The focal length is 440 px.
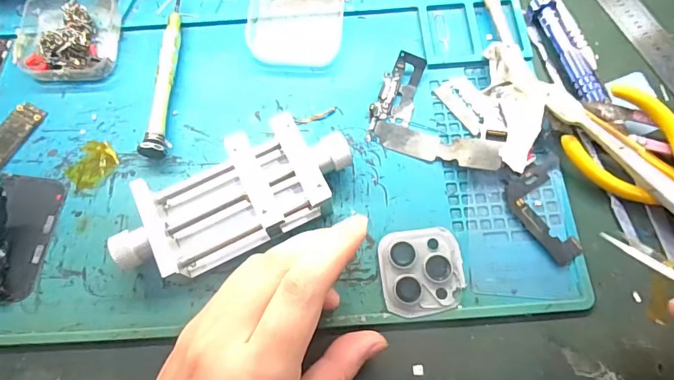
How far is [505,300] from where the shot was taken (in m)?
0.25

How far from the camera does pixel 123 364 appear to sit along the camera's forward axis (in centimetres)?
24.1

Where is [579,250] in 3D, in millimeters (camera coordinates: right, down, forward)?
(137, 34, 254)

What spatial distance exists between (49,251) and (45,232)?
1.2cm

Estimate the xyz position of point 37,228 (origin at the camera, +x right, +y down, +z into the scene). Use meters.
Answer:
(-0.180, 0.023, 0.264)

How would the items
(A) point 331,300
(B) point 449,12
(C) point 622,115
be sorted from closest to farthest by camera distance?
1. (A) point 331,300
2. (C) point 622,115
3. (B) point 449,12

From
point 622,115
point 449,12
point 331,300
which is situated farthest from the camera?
point 449,12

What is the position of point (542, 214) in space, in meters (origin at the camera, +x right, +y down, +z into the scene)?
(0.120, 0.014, 0.262)

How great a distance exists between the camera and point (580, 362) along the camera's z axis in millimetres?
237

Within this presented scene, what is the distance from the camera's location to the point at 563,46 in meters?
0.29

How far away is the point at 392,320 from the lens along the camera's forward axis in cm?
24.4

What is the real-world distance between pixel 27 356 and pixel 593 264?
1.051 ft

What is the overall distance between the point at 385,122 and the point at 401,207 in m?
0.06

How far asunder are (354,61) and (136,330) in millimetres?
212

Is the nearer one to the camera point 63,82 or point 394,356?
point 394,356

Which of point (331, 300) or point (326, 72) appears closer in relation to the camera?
point (331, 300)

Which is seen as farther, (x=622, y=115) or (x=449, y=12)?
(x=449, y=12)

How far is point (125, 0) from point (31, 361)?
0.787 ft

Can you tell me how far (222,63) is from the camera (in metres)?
0.30

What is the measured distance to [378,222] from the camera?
0.26 meters

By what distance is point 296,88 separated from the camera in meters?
0.29

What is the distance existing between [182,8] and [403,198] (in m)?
0.20

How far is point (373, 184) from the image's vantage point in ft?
0.89
